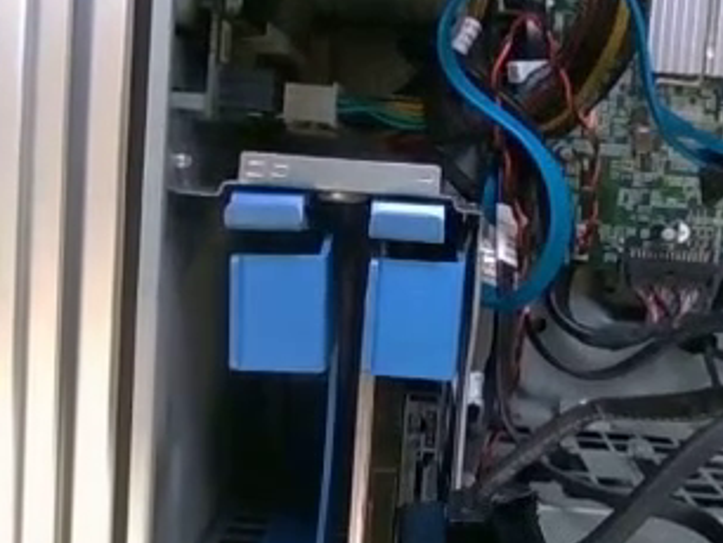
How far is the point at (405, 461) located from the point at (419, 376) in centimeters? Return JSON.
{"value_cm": 2}

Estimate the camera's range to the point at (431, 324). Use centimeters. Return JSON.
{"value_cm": 21}

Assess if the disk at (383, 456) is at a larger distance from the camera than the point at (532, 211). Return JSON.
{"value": false}

